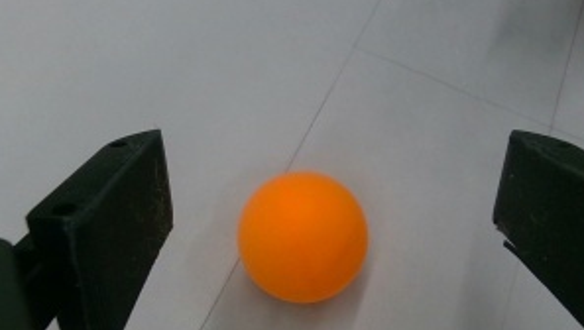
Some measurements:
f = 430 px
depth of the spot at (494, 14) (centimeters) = 21.0
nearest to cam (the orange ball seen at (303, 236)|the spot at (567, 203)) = spot at (567, 203)
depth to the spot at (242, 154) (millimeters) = 167
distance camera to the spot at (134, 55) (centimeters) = 18.7
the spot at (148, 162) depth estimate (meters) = 0.094
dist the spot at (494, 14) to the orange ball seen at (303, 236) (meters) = 0.165
